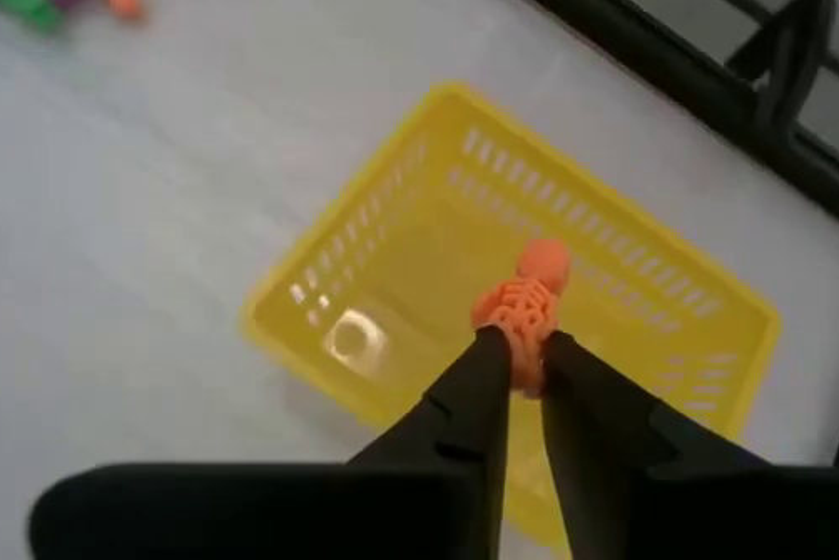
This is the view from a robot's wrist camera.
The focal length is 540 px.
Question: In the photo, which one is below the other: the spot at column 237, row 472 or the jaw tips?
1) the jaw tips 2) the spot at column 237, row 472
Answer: 2)

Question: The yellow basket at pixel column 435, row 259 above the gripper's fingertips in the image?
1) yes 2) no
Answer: 1)

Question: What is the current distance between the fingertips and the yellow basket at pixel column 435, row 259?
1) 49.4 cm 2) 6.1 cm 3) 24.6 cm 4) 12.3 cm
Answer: 4)

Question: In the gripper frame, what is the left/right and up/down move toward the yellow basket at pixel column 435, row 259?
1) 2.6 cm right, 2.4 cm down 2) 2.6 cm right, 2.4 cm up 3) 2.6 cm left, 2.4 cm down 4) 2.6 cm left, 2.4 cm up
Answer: 3)

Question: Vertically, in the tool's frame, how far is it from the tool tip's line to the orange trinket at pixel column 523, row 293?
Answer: 0.9 cm up

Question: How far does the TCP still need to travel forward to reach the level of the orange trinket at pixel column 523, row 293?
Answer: 0.9 cm

